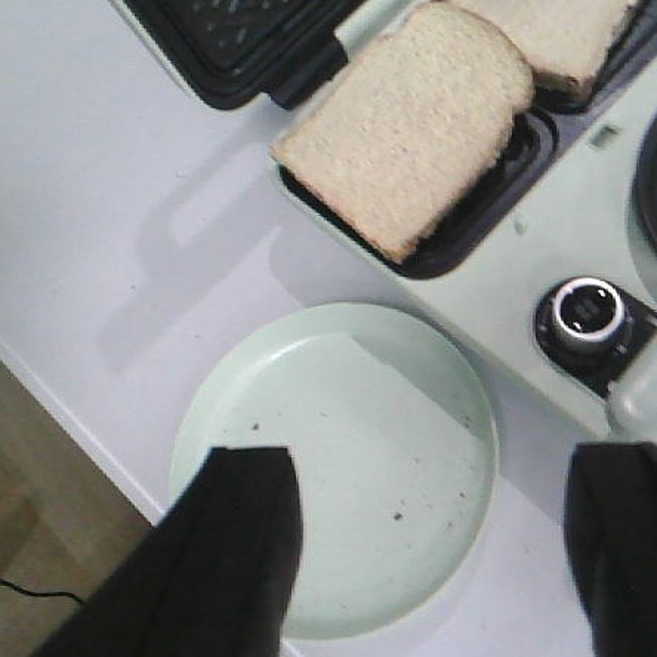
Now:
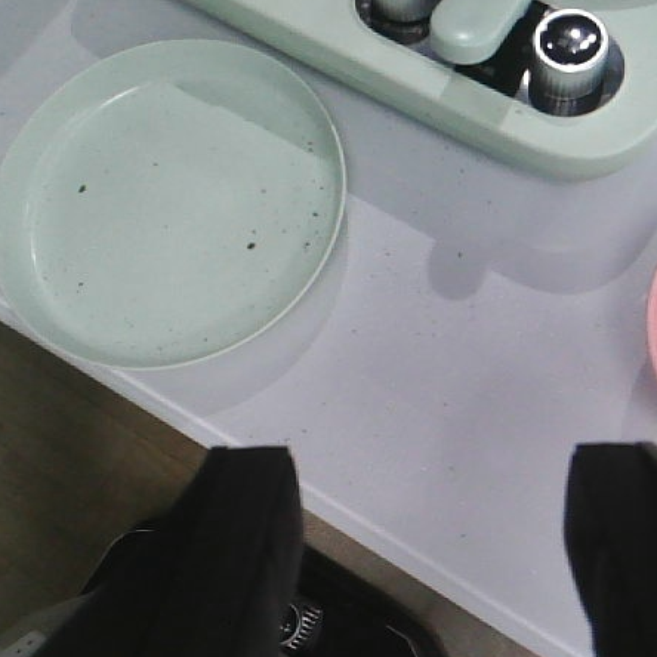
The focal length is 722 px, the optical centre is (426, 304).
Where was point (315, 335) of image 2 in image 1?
[450, 626]
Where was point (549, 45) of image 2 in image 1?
out of view
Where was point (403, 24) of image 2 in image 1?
[578, 355]
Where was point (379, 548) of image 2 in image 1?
out of view
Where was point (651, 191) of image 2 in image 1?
out of view
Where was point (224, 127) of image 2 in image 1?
[390, 388]
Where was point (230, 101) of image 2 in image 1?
[399, 361]
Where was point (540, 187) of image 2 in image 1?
out of view
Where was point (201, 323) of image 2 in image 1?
[346, 592]
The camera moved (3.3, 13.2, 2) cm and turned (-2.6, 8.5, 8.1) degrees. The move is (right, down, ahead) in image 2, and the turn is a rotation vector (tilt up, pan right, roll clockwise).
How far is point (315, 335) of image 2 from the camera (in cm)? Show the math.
In image 1: (450, 626)
Lens distortion: small
Without the rotation = (450, 626) rotated by (2.6, -8.5, -8.1) degrees = (386, 589)
Disparity in y = 589 - 335 = 254 px
Pixels from centre = 589 - 304 = 285 px
Depth = (focal length * move down - pixels from centre * move ahead) / disparity = (722 * 13.2 - 285 * 2) / 254 = (9530.4 - 570) / 254 = 8960.4 / 254 = 35.3 cm
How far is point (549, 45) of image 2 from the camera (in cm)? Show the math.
In image 1: out of view, so can't triangulate
Estimated depth: about 30.9 cm
